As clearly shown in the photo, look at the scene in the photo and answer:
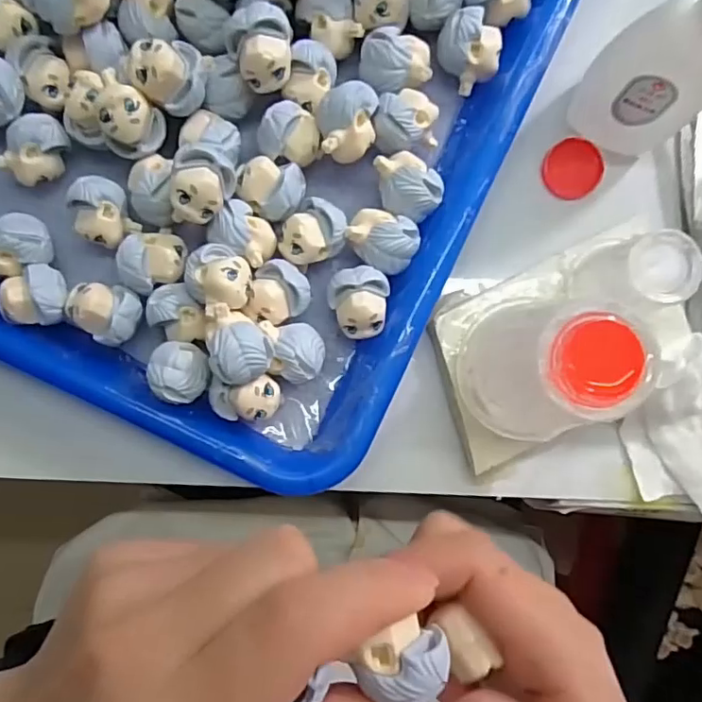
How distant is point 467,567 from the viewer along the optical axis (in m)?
0.15

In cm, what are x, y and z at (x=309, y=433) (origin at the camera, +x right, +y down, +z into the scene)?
(-1.8, 3.6, 23.4)

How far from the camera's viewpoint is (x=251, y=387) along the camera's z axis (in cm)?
21.3

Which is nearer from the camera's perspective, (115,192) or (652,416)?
(115,192)

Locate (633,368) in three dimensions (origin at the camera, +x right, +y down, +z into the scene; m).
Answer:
(0.088, 0.007, 0.183)

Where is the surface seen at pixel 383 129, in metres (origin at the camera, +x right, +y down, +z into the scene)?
(0.012, -0.087, 0.232)

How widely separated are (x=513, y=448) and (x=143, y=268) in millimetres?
170

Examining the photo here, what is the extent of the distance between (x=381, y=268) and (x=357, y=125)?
2.16 inches

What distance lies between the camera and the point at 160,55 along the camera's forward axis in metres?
0.20

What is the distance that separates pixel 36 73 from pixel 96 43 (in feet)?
0.09

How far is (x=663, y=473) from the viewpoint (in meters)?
0.25

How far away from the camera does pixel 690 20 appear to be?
202 millimetres

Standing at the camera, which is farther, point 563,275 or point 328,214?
point 563,275

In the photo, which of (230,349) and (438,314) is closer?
(230,349)

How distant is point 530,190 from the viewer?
0.26 meters

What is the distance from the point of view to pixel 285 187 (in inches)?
8.76

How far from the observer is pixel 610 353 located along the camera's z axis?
0.18 meters

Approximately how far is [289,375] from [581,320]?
0.11 meters

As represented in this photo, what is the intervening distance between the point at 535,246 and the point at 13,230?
0.719ft

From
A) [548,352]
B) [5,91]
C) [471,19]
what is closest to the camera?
[548,352]

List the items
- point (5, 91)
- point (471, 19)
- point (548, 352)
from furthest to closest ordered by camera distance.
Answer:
point (471, 19), point (5, 91), point (548, 352)

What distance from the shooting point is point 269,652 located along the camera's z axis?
105 mm

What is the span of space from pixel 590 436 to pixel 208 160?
19.8 centimetres
